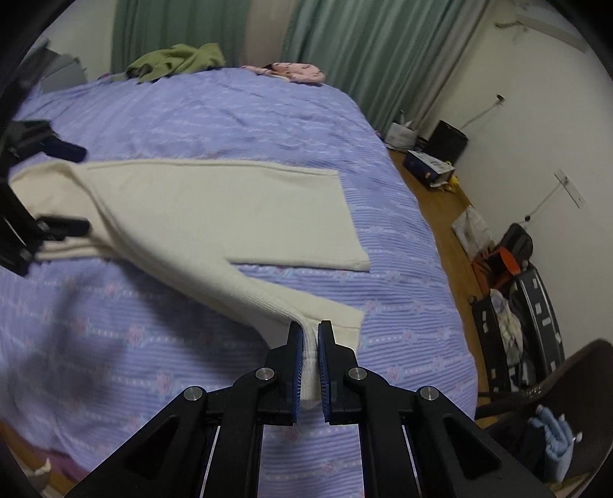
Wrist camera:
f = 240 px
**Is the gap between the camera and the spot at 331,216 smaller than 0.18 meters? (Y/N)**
N

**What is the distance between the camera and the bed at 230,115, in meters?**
0.519

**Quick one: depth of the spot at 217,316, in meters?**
0.248

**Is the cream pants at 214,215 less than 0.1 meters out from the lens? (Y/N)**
N

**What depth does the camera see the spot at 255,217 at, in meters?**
0.343

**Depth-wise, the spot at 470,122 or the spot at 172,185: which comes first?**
spot at 172,185

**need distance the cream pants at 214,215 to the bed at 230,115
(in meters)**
0.387

